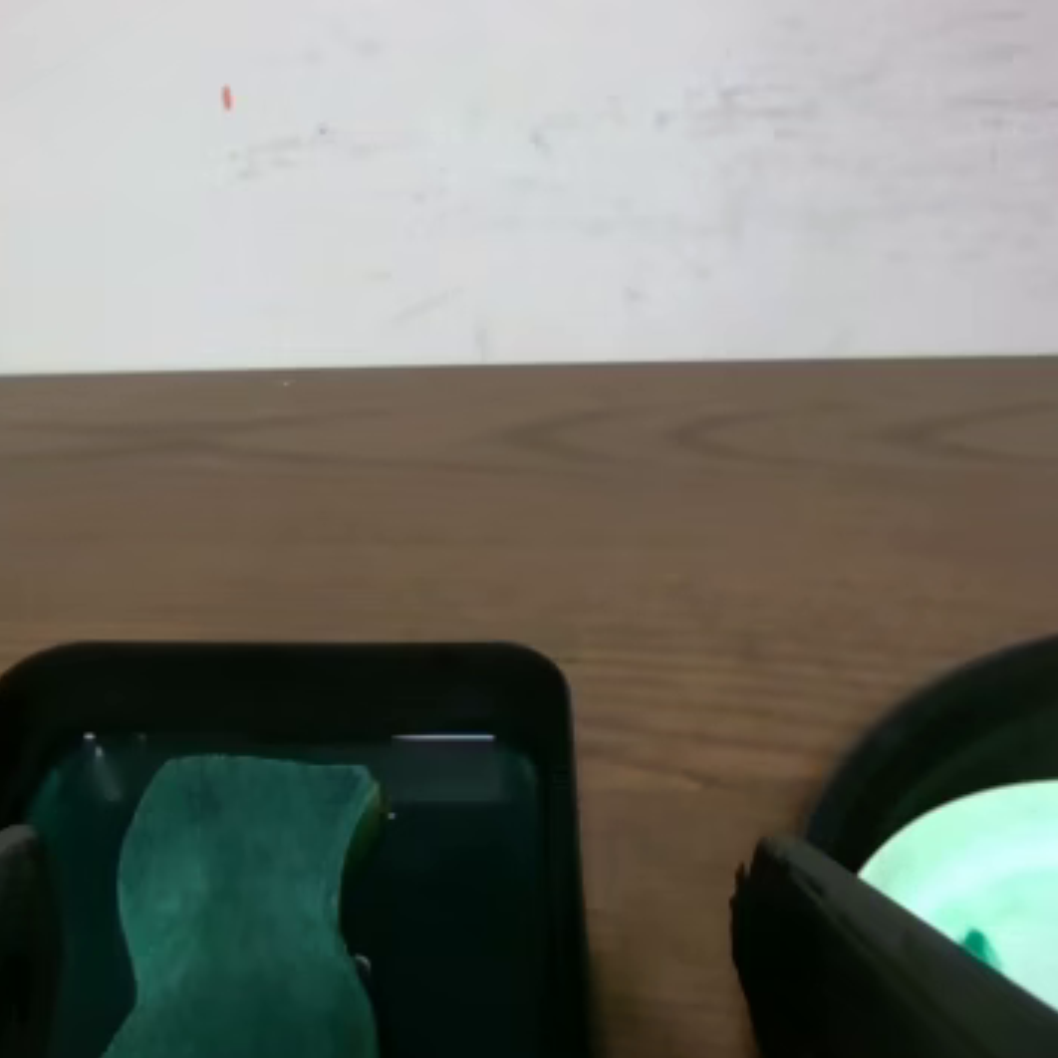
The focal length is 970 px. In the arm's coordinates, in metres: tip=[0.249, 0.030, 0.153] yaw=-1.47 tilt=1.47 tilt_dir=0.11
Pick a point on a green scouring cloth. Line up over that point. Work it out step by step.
Green scouring cloth: at (249, 835)
Going straight down, the gripper lands: below the picture
Gap right in the picture ≈ -0.050 m
Gap up in the picture ≈ 0.124 m
Picture right, in the arm's axes = (cos(yaw), sin(yaw)) = (cos(-1.47), sin(-1.47)) = (0.101, -0.995)
Picture up, in the arm's axes = (-sin(yaw), cos(yaw)) = (0.995, 0.101)
Move = gap right × picture right + gap up × picture up = -0.050 × (0.101, -0.995) + 0.124 × (0.995, 0.101) = (0.118, 0.062) m
Target = tip + move = (0.249, 0.030) + (0.118, 0.062) = (0.367, 0.092) m
Distance to move = √(0.118² + 0.062²) = 0.133 m
Lined up already (within 0.02 m)? 0.133 ≥ 0.02, so no
